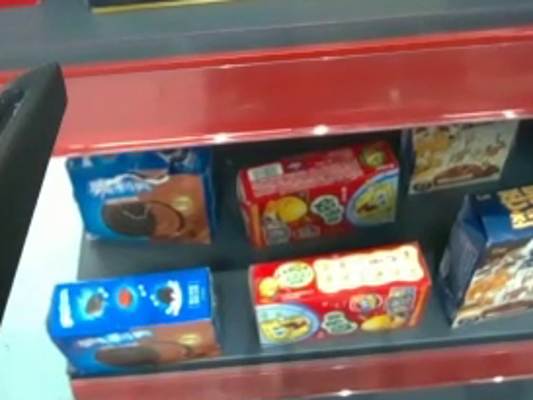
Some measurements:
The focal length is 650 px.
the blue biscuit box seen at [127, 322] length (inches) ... 4.9
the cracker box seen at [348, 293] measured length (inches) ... 5.5
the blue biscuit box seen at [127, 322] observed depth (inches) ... 19.4
